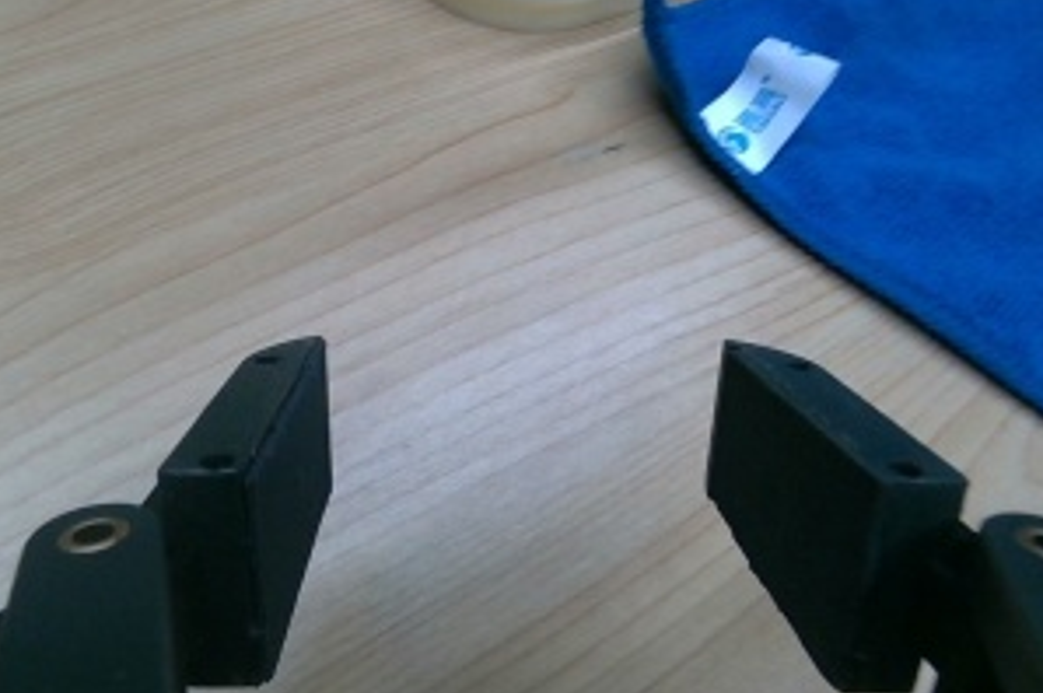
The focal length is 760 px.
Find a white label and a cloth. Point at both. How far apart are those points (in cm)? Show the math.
White label: pixel (754, 117), depth: about 18.2 cm
Cloth: pixel (974, 176), depth: about 18.4 cm
Offset in the image plane: about 5.6 cm
Depth offset = 18.4 - 18.2 = 0.2 cm
Straight-line distance = sqrt(offset in the image plane^2 + depth offset^2) = sqrt(5.6^2 + 0.2^2) = 5.6 cm
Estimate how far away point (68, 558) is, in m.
0.06
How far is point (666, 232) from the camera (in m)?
0.17
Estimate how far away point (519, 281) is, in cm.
16.0
